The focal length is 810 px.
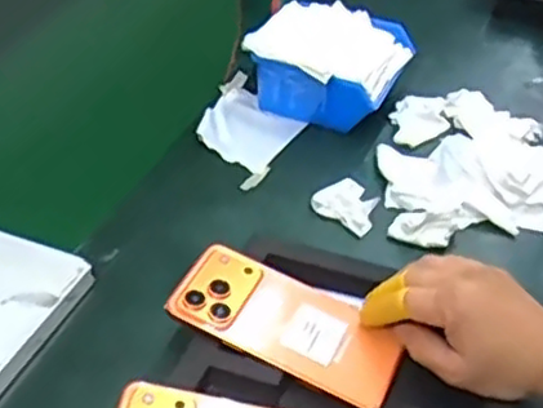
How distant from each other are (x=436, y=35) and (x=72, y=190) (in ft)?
4.068

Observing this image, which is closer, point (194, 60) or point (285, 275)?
point (285, 275)

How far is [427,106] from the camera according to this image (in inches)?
31.83

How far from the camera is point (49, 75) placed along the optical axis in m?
1.848

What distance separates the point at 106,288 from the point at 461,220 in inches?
11.72

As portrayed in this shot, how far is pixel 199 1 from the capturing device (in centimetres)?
164.9

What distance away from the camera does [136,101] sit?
6.095 feet

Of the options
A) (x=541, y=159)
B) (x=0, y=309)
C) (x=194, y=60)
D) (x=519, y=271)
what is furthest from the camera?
(x=194, y=60)

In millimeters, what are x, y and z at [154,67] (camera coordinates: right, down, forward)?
(-258, -299, 1795)

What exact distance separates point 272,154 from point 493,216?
213 mm

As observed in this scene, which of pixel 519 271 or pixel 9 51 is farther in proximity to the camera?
pixel 9 51

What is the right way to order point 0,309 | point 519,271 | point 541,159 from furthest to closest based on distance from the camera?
point 541,159 > point 519,271 > point 0,309

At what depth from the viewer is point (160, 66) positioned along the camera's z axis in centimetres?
178.9

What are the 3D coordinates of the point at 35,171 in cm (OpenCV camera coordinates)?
(-57.6, -8.0, 198.9)

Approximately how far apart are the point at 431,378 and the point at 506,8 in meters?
0.581

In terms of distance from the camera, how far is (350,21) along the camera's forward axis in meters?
0.834

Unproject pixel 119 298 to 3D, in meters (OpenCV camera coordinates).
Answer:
(-0.122, 0.076, 0.648)

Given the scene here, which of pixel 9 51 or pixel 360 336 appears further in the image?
pixel 9 51

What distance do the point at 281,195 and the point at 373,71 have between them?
15.5cm

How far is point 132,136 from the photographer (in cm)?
190.2

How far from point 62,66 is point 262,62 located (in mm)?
1157

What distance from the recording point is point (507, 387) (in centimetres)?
50.5

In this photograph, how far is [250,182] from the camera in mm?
738
